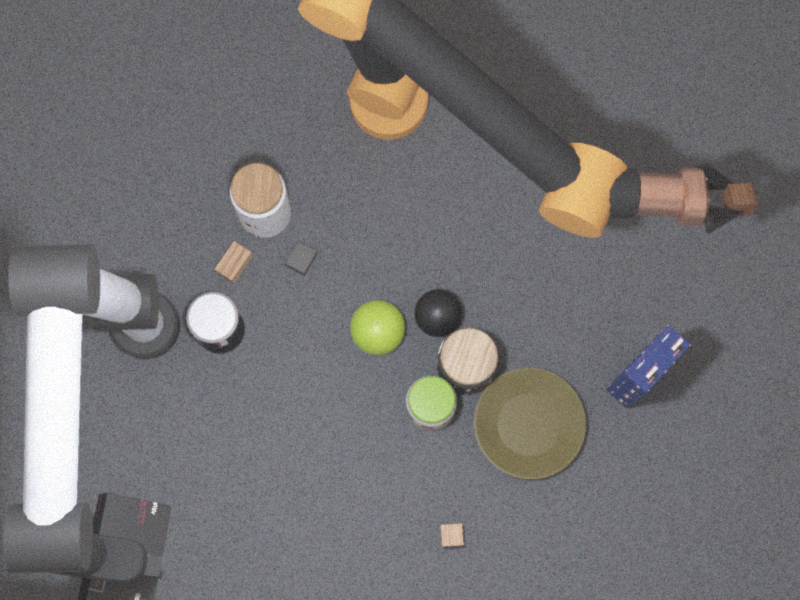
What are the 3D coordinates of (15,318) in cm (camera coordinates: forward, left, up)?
(224.7, 57.9, -2.8)

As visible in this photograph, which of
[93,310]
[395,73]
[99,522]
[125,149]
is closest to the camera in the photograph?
[93,310]

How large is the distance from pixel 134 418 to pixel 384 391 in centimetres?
37.4

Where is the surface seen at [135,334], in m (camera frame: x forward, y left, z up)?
(2.137, 0.379, -0.049)

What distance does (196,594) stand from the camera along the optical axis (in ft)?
7.121

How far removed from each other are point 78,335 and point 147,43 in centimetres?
82.8

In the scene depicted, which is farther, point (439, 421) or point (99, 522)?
point (439, 421)

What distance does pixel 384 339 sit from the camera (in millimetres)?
2175

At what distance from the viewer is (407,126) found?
2.272 m

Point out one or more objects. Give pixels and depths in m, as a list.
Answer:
- jar [430, 403]: 2.129 m

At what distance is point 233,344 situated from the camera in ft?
7.226

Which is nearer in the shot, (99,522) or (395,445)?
(99,522)

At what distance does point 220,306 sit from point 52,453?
1.793 ft

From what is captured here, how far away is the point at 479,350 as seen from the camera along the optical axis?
2.137m

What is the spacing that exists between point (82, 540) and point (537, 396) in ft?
2.640

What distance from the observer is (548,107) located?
2314 mm

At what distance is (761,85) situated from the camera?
2323 millimetres

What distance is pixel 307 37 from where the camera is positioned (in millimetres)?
2334
